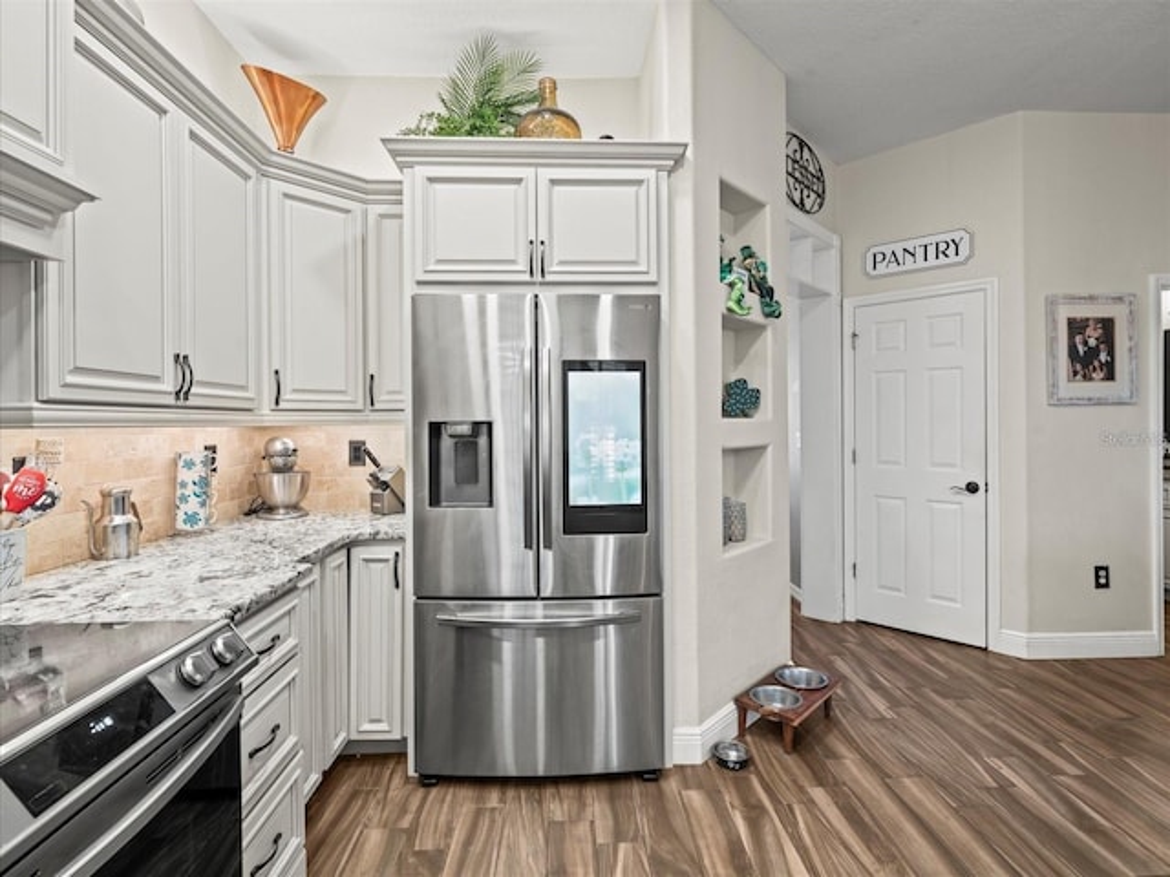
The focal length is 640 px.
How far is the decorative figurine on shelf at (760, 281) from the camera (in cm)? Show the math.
Endpoints: (746, 244), (773, 319)
Physical size: about 35.4 cm
Size in pixels = sqrt((773 - 746)^2 + (319 - 244)^2) = 80 px
Distance from the camera = focal length * physical size / size in pixels = 640 * 35.4 / 80 = 283.2 cm
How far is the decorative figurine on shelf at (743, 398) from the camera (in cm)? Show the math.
Endpoints: (741, 378), (741, 418)
Physical size: about 17.6 cm
Size in pixels = 418 - 378 = 40 px
Distance from the camera = focal length * physical size / size in pixels = 640 * 17.6 / 40 = 281.6 cm
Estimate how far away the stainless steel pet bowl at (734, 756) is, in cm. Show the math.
Endpoints: (712, 754), (750, 754)
Physical size: about 14.2 cm
Size in pixels = 750 - 712 = 38 px
Distance from the camera = focal length * physical size / size in pixels = 640 * 14.2 / 38 = 239.2 cm
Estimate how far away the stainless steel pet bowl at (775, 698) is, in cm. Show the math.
Endpoints: (749, 691), (801, 703)
Physical size: about 22.2 cm
Size in pixels = sqrt((801 - 749)^2 + (703 - 691)^2) = 53 px
Distance from the camera = focal length * physical size / size in pixels = 640 * 22.2 / 53 = 268.1 cm
